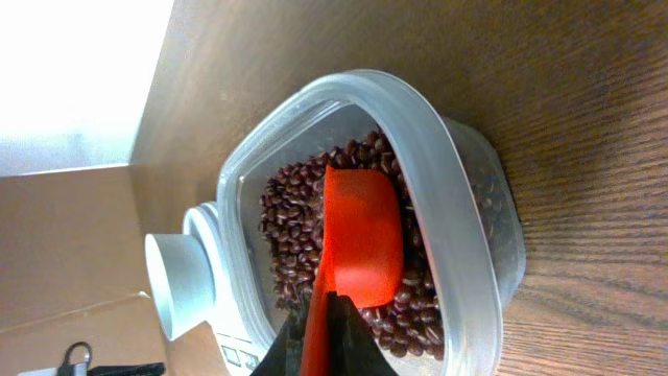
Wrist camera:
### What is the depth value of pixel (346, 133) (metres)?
approximately 0.151 metres

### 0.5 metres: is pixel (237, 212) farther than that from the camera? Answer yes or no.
no

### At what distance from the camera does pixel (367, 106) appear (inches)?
approximately 3.8 inches

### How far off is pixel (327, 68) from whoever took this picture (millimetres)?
approximately 225 millimetres

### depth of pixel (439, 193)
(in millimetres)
approximately 85 millimetres

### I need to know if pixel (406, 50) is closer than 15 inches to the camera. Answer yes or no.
yes

